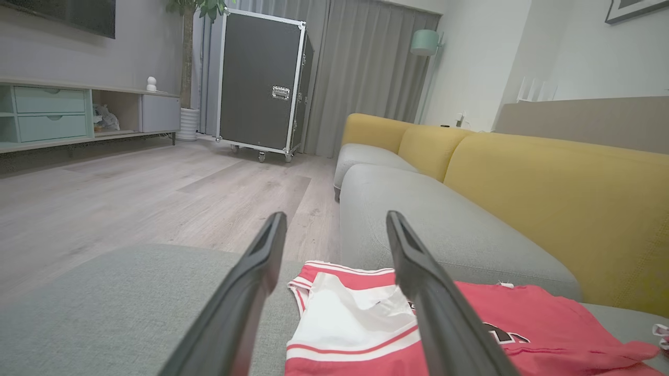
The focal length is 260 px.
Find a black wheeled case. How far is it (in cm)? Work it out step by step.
Location: (258, 78)
Edges: (220, 83), (301, 89)
Size in the image = √((301 − 220)² + (89 − 83)²) = 81 px
True size ≈ 74.2 cm
Depth = focal length × true size / size in the image = 260 × 74.2 / 81 = 238.2 cm
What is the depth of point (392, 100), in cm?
345.5
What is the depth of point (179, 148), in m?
2.519
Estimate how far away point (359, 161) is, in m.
1.700
